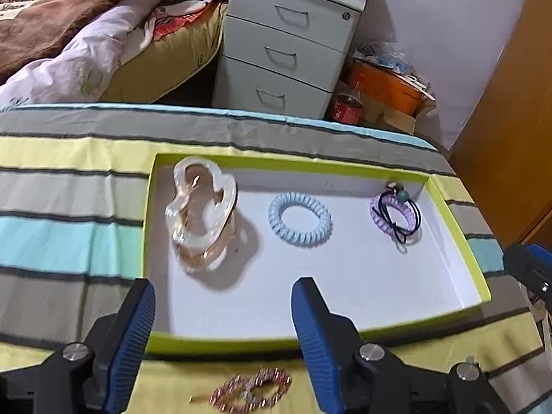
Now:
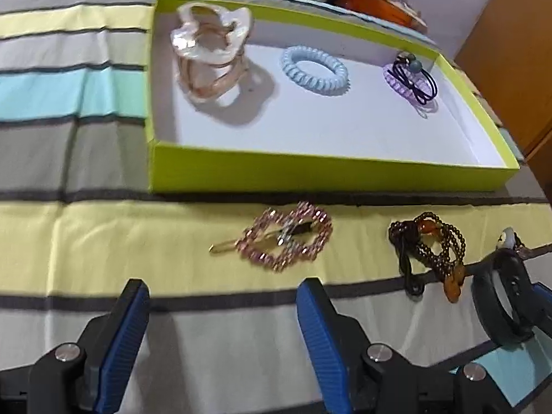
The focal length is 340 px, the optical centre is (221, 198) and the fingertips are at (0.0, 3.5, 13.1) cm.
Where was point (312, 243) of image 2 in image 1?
[271, 396]
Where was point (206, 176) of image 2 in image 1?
[189, 349]
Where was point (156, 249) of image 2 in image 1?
[148, 397]
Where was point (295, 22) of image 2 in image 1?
[284, 169]
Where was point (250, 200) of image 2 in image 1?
[224, 360]
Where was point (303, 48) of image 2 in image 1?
[291, 195]
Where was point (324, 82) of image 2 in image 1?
[306, 236]
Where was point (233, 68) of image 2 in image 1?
[221, 235]
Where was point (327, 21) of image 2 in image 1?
[315, 164]
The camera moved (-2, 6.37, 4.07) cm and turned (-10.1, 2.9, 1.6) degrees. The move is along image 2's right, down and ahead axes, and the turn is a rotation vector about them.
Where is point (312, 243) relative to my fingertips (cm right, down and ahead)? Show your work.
Same point in image 1: (271, 396)
Lens distortion: too large to triangulate
Depth by eye ≈ 16.0 cm
Right of the camera = (x − centre x) × depth / focal length = (312 − 221) × 16.0 / 340 = 4.3 cm
Down from the camera = (y − centre y) × depth / focal length = (243 − 198) × 16.0 / 340 = 2.1 cm
Offset = (right, down, depth) − fingertips = (4.3, 2.1, 16.0) − (0.0, 3.5, 13.1) = (4.3, -1.4, 2.9) cm
Between the fingers? no
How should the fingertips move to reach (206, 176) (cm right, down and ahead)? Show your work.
Same point in image 1: (189, 349)
Lens distortion: too large to triangulate
Depth by eye ≈ 15.1 cm
Right of the camera = (x − centre x) × depth / focal length = (206 − 221) × 15.1 / 340 = -0.7 cm
Down from the camera = (y − centre y) × depth / focal length = (176 − 198) × 15.1 / 340 = -1.0 cm
Offset = (right, down, depth) − fingertips = (-0.7, -1.0, 15.1) − (0.0, 3.5, 13.1) = (-0.7, -4.5, 2.0) cm
Between the fingers? no
